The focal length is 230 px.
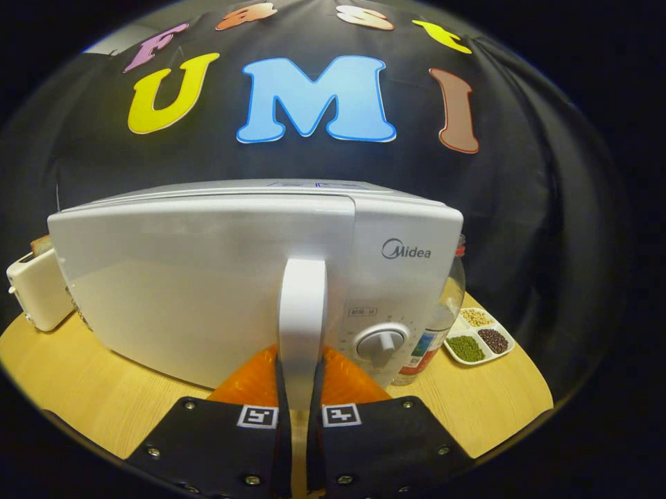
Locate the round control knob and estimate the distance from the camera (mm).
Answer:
[381, 344], 138 mm

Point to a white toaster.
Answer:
(38, 290)

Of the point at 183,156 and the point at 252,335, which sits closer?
the point at 252,335

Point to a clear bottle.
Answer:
(438, 325)

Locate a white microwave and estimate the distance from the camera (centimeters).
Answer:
(197,276), 11.9 centimeters

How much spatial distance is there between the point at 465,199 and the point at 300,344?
56.7 centimetres

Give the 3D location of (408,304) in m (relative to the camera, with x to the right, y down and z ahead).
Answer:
(0.051, 0.040, 0.139)

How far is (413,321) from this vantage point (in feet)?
0.48

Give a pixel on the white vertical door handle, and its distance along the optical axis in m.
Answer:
[303, 305], 0.099 m

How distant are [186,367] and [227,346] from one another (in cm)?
8.0

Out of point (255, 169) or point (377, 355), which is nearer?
point (377, 355)

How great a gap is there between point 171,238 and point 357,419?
5.55 inches

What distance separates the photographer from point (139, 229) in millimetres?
105

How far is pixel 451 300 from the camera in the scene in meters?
0.19

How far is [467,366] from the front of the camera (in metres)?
0.26

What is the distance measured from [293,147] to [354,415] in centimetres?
50.5

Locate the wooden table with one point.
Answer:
(85,388)

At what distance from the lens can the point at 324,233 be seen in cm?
11.4

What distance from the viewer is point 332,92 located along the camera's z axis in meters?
0.39

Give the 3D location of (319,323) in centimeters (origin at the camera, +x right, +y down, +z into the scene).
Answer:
(-0.5, 3.9, 9.9)

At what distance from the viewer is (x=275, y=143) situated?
1.427 feet

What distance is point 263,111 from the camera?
0.40m

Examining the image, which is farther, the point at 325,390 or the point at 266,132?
the point at 266,132
